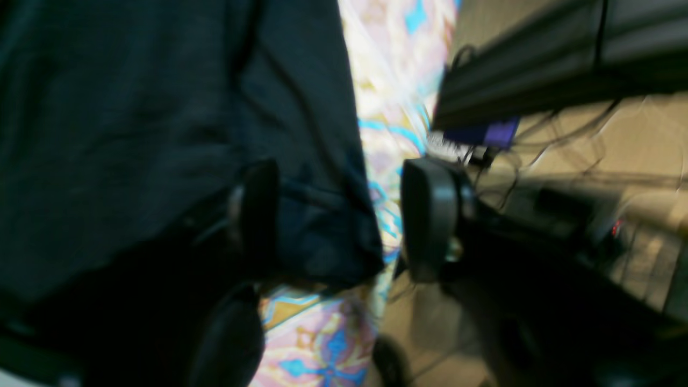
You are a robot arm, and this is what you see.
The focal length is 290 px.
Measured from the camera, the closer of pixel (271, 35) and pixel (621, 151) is pixel (271, 35).
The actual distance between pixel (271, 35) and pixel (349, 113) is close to 0.061 metres.
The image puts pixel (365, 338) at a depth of 0.201 metres.
